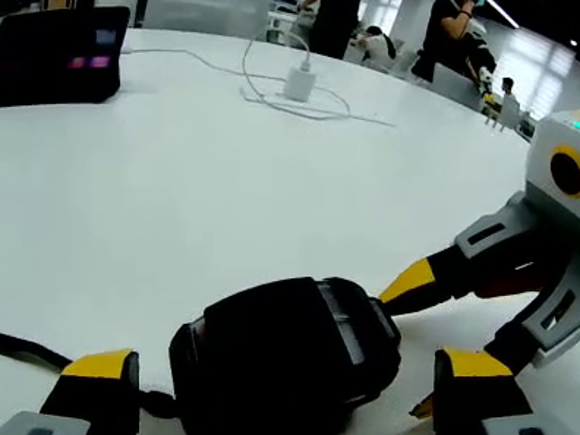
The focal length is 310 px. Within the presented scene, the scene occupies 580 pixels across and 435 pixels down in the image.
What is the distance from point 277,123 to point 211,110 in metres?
0.090

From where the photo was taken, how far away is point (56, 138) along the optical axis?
0.828 ft

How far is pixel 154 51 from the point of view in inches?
22.27

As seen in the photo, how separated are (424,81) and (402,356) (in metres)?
1.539

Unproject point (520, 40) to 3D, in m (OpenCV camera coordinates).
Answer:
(4.470, -3.423, 4.029)

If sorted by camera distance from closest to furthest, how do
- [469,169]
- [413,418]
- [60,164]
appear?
[413,418] < [60,164] < [469,169]

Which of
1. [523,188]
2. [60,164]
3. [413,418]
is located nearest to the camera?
[413,418]

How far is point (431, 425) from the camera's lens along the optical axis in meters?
0.143

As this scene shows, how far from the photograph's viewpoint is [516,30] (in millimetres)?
4044

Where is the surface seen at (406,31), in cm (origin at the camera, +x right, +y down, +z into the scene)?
(228.7, -366.2, 502.3)

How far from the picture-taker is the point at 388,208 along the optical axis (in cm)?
31.6

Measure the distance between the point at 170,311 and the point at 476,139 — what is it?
0.912 meters

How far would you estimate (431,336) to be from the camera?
0.652 ft

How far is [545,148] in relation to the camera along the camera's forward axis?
11.4cm

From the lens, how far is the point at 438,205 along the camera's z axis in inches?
14.13

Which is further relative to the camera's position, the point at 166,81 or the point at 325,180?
the point at 166,81

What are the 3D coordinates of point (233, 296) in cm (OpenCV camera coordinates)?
(-1.7, 2.4, 9.2)

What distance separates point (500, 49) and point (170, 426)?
708.1 centimetres

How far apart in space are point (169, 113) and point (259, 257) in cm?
24.0

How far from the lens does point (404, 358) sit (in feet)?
0.593

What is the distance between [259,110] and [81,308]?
0.355 metres

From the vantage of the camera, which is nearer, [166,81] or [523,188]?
[166,81]

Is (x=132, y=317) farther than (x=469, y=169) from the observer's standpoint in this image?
No
